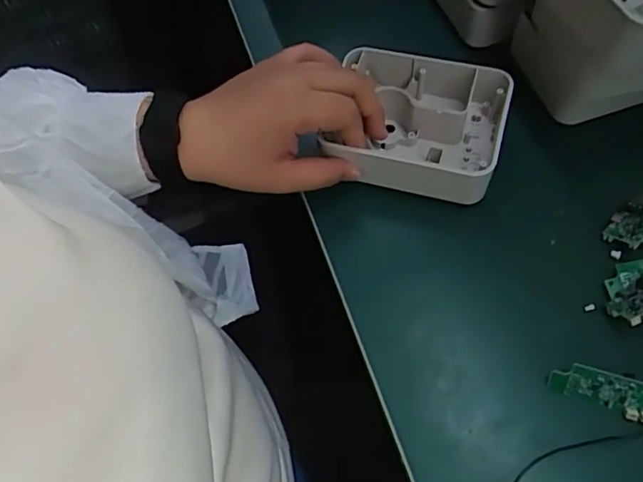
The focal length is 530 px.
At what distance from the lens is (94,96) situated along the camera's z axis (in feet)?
1.219

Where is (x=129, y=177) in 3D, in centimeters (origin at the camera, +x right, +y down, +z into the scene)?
(-12.9, -4.2, 35.7)

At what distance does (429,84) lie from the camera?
421mm

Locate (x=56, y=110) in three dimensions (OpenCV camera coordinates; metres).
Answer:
(-0.175, -0.087, 0.352)

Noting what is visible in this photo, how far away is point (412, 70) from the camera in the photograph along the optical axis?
16.36 inches

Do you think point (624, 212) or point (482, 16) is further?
point (482, 16)

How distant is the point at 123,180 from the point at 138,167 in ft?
0.057

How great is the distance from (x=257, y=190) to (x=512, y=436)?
22.6cm

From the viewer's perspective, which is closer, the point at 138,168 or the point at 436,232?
the point at 138,168

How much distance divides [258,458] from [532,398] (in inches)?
6.93

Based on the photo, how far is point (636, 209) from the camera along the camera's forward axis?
0.369m

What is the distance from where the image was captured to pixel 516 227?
15.20 inches

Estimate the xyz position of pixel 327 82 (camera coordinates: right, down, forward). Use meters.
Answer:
(0.004, -0.102, 0.343)

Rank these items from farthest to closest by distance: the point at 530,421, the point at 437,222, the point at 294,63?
the point at 437,222 > the point at 294,63 > the point at 530,421

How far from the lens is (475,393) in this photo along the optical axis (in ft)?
1.100

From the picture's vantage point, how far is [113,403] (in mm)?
210

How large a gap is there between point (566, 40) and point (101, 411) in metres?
0.362

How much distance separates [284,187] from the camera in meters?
0.368

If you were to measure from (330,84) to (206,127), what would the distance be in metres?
0.086

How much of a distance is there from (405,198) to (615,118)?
0.583ft

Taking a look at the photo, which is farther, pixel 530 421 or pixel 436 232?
pixel 436 232

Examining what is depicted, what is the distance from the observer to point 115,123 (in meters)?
0.351

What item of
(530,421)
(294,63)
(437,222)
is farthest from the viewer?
(437,222)
